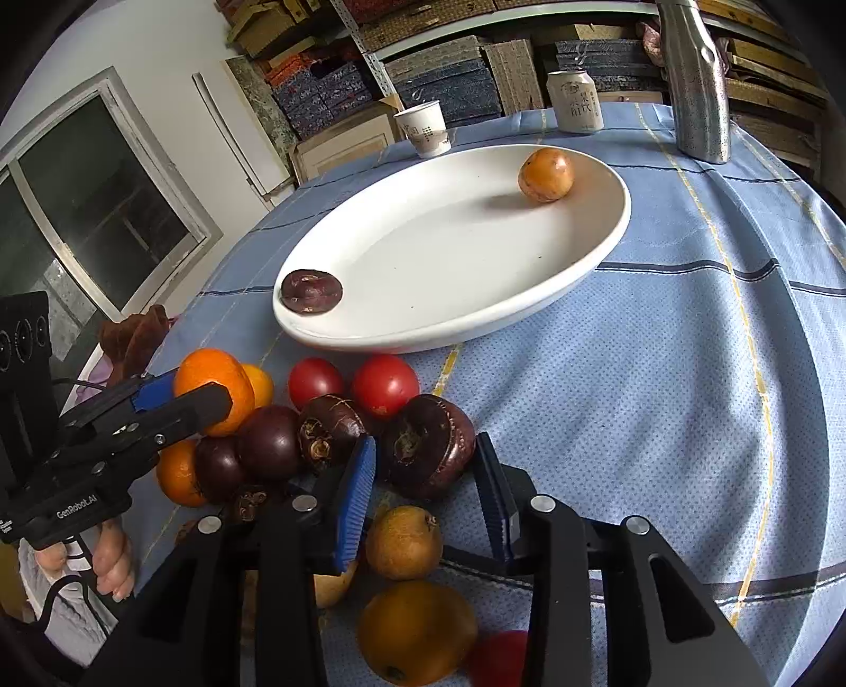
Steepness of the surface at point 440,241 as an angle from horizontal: 1°
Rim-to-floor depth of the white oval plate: 0.03m
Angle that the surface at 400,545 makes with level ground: 5°
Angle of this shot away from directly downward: 47°
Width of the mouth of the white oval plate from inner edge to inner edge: 0.23m
